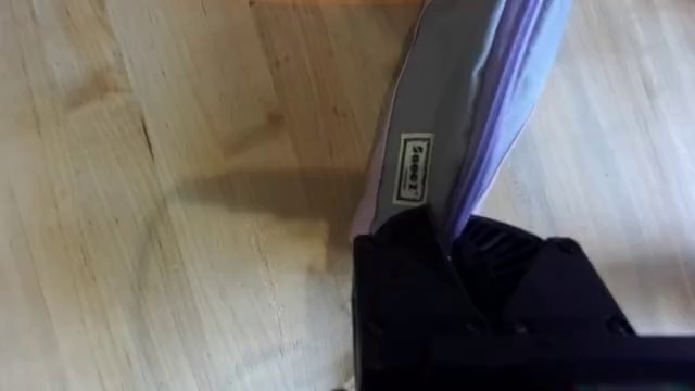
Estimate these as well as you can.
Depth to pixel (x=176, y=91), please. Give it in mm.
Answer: 267mm
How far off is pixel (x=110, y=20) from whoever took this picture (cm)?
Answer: 26.7cm
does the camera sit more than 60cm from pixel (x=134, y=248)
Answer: no
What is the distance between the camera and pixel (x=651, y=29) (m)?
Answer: 0.282m
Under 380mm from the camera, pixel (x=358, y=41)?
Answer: yes
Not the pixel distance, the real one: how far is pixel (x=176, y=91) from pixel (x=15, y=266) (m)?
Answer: 0.155m
